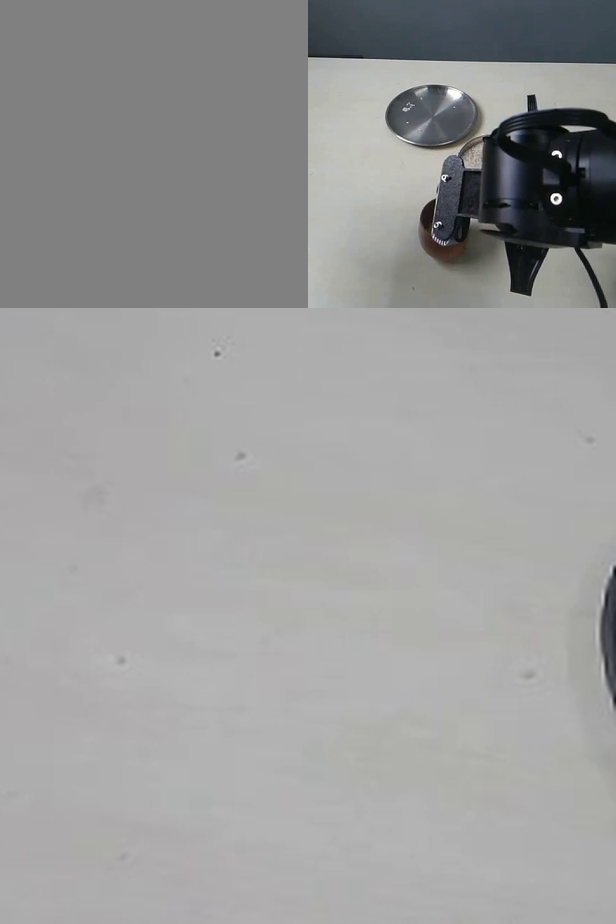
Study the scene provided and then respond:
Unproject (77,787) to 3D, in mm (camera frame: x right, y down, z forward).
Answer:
(-60, 45, 372)

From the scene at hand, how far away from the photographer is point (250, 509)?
45.7 cm

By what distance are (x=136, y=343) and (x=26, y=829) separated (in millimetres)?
205

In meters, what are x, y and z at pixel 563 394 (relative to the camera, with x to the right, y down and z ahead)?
(0.099, -0.086, 0.536)

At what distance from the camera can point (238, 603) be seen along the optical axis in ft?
1.404

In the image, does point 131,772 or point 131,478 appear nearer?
point 131,772

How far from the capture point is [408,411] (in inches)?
19.99

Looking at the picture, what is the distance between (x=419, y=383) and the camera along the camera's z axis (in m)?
0.520

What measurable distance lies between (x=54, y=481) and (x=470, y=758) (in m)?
0.156

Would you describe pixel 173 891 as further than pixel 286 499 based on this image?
No

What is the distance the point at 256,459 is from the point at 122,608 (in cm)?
8.4

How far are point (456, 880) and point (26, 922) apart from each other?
0.371ft

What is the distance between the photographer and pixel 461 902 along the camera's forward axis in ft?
1.218

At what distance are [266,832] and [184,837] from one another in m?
0.022

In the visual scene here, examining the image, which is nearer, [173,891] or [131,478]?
[173,891]

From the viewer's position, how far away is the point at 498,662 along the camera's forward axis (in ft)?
1.423

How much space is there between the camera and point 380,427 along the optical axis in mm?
498

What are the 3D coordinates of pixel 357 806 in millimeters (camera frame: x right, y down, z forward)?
(14, 53, 386)

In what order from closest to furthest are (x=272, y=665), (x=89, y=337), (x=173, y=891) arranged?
(x=173, y=891) < (x=272, y=665) < (x=89, y=337)

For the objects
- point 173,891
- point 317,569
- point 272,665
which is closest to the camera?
point 173,891

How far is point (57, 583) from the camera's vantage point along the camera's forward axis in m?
0.418

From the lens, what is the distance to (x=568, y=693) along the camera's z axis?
1.413ft
